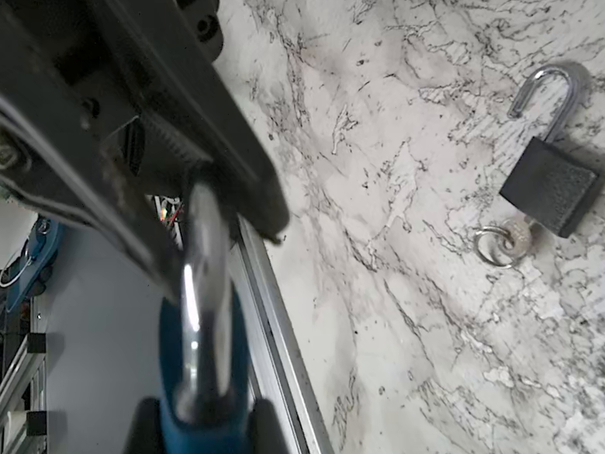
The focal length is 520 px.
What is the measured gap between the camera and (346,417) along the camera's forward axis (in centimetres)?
32.0

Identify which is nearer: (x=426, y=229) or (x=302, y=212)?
(x=426, y=229)

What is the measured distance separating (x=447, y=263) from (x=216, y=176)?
0.716 ft

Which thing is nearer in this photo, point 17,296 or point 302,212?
point 302,212

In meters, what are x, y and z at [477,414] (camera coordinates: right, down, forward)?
(0.074, 0.074, 0.264)

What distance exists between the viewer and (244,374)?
0.081m

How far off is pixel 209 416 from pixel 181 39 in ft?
0.173

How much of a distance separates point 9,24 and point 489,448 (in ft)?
0.826

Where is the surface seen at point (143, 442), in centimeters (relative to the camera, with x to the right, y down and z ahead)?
(-2.5, 3.0, 8.3)

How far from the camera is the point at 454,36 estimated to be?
284 mm

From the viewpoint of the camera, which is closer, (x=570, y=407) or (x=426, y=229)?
(x=570, y=407)

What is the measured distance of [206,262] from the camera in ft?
0.239

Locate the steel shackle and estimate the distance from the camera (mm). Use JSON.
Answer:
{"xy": [204, 266], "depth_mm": 73}

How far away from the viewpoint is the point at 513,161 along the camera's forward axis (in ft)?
0.842

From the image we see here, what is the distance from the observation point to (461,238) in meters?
0.275

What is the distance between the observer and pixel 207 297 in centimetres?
7.4

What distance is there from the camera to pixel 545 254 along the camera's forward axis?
0.805 ft
